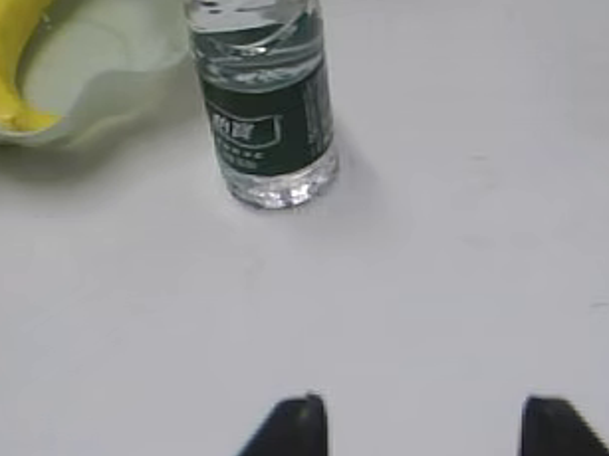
I'd like the distance from the camera to the spot at [155, 6].
58.8 cm, roughly.

Figure out whether the spot at [350, 308] or the spot at [175, 129] is nearer the camera.
It looks like the spot at [350, 308] is nearer.

how much further is the spot at [346, 171] than the spot at [498, 435] from the cam
My estimate is 10.5 cm.

In three-dimensional space, how far apart are the spot at [490, 50] and the spot at [155, 6]?
Close to 20.0 cm.

